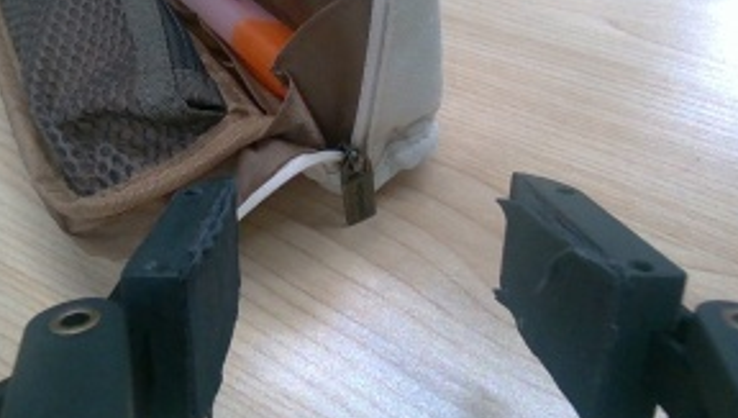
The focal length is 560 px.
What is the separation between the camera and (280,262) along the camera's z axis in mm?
164

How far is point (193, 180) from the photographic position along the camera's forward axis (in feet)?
0.424

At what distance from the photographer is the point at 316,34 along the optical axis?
0.423 feet

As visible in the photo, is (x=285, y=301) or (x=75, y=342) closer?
(x=75, y=342)

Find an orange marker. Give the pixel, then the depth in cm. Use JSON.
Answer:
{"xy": [231, 19], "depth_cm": 20.6}

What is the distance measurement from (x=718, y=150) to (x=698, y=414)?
0.448ft

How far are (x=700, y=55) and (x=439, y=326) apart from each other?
14.3 centimetres

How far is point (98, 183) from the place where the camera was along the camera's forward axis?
12.9cm

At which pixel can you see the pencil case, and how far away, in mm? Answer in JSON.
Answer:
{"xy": [101, 57], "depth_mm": 138}

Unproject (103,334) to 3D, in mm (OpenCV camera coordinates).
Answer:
(-30, 14, 62)

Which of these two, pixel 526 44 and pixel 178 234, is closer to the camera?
pixel 178 234

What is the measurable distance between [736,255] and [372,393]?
0.339 ft

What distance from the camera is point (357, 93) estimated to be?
0.443ft

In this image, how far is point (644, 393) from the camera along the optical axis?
0.077 meters

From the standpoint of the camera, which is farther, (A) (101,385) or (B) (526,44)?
(B) (526,44)

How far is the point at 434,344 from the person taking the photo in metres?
0.146

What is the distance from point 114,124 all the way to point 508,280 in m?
0.097

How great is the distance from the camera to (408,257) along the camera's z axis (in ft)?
0.533

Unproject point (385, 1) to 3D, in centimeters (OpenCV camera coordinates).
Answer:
(0.3, -4.5, 11.9)
